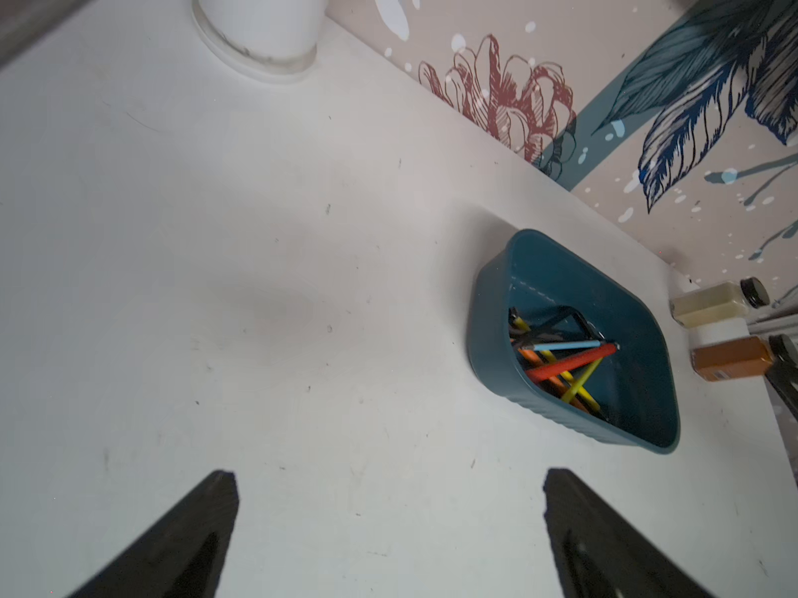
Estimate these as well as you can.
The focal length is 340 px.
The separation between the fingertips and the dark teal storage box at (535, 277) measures 34.0 centimeters.
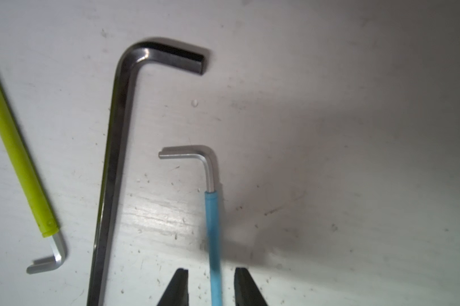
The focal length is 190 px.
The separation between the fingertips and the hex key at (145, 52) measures 10.7 centimeters.
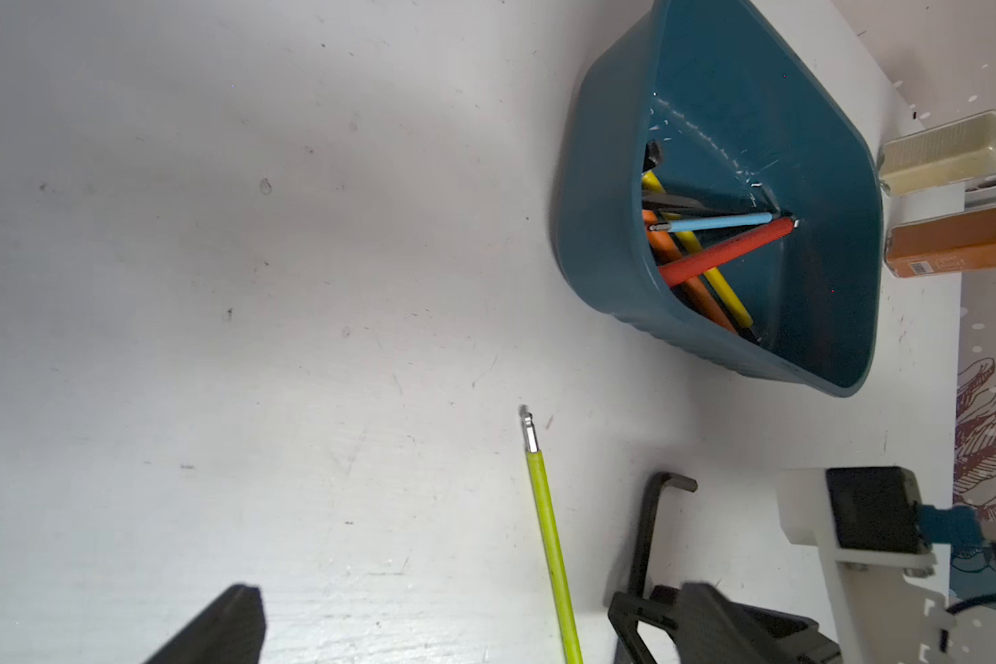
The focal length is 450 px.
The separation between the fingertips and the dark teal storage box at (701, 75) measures 28.6 centimeters.
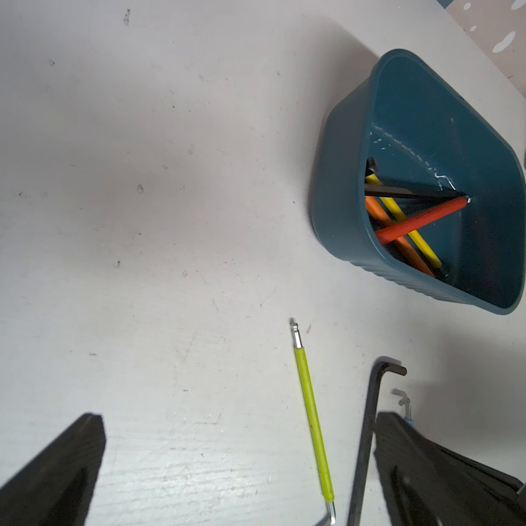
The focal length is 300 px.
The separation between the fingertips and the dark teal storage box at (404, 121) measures 29.8 centimeters.
